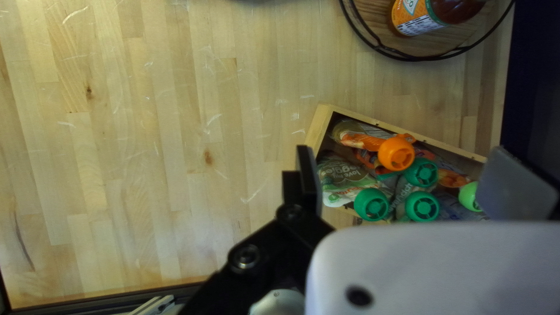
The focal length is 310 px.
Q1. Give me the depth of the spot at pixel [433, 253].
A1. It's about 8.0 cm away.

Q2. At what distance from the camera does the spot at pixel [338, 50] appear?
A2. Roughly 42.8 cm from the viewpoint.

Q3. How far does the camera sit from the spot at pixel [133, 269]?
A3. It's about 45.8 cm away.

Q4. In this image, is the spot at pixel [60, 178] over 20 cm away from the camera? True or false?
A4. true

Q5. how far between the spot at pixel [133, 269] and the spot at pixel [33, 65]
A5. Close to 30.8 cm.

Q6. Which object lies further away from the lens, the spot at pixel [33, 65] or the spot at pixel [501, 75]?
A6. The spot at pixel [501, 75], it's more distant.

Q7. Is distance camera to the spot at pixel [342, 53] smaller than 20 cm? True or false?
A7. false

